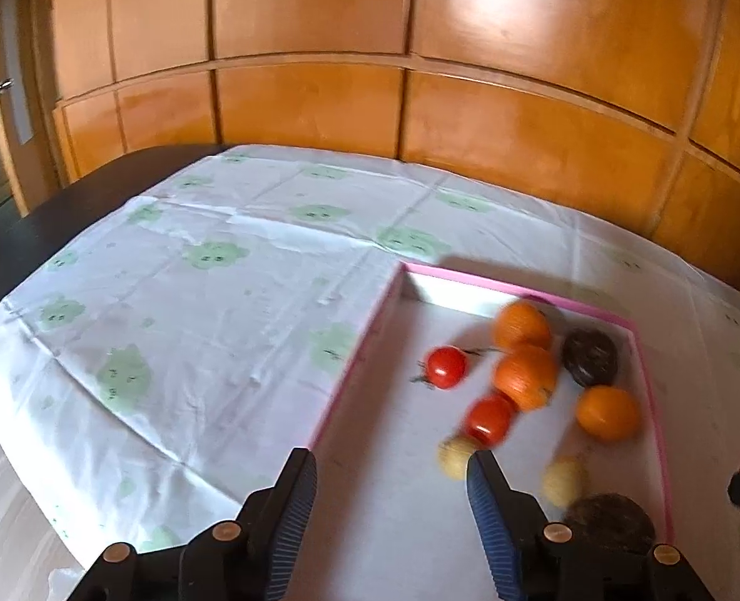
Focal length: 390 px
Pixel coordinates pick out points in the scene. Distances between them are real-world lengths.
> Q: distance between point 74,351 and point 486,273? No need to be exact.
36 cm.
> What is the depth value of point 604,439? No need to be exact.
18 cm.
> what is distance of point 458,576 to the camera
No need to be exact.
14 cm.
> Tell me the distance from the viewpoint to point 377,438. No need to be exact.
20 cm.
> Point 172,502 and point 643,313: how much farther off is the second one? No need to be exact.
14 cm.
> How far back from the lens is point 74,351? No need to be exact.
24 cm.
> Estimate depth: point 486,273. No need to be exact.
32 cm.
